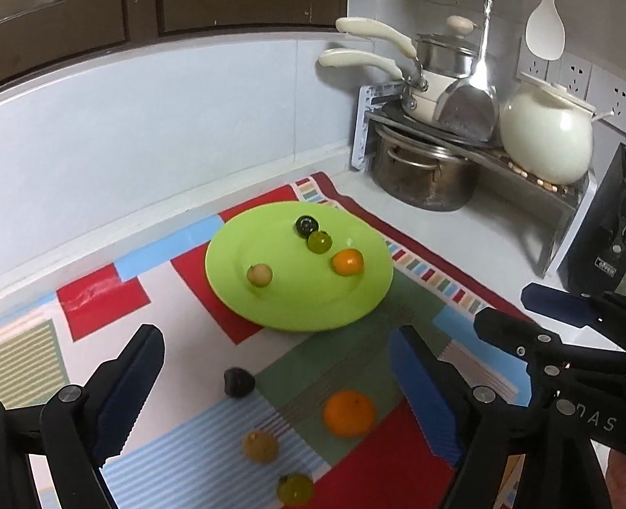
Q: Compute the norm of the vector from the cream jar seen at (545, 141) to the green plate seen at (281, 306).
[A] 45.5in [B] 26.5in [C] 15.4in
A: [C] 15.4in
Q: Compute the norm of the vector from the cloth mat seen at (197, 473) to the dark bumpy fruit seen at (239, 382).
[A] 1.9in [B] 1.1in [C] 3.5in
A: [C] 3.5in
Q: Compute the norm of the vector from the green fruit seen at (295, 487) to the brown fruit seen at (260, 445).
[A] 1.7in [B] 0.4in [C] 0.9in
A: [A] 1.7in
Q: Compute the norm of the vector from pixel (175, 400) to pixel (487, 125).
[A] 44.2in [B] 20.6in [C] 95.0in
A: [B] 20.6in
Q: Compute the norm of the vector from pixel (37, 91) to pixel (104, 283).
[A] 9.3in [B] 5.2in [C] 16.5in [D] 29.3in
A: [A] 9.3in
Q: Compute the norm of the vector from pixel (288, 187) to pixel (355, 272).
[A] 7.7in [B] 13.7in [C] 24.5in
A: [A] 7.7in
